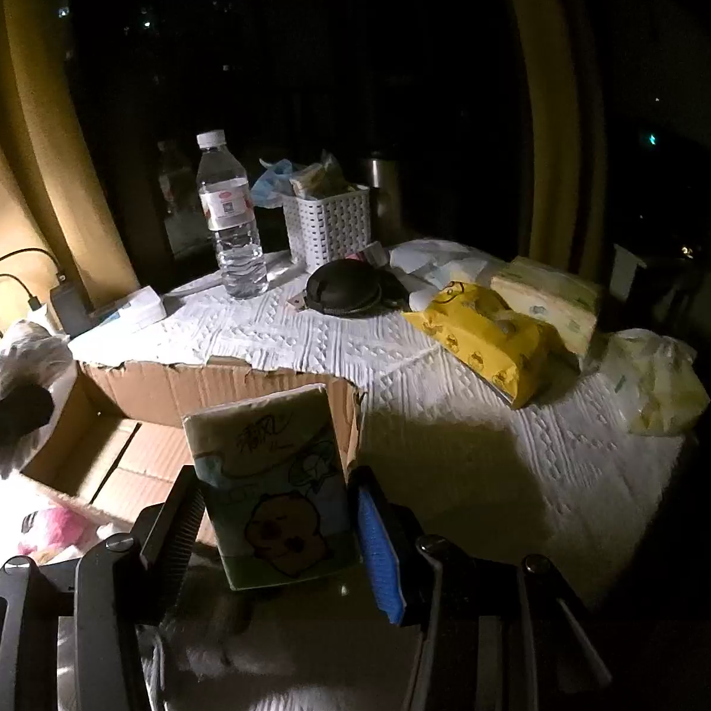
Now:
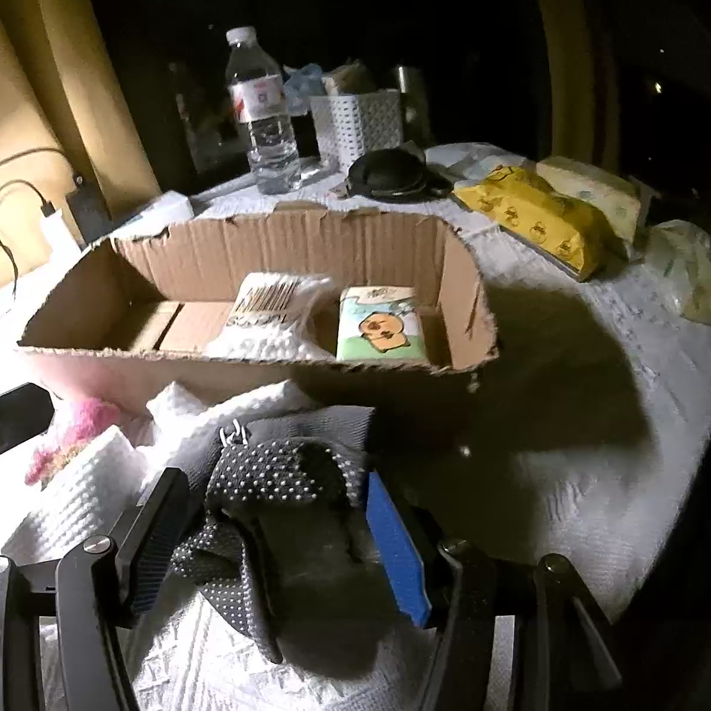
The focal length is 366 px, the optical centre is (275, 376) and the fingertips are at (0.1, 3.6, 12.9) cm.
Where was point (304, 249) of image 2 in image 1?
[233, 396]
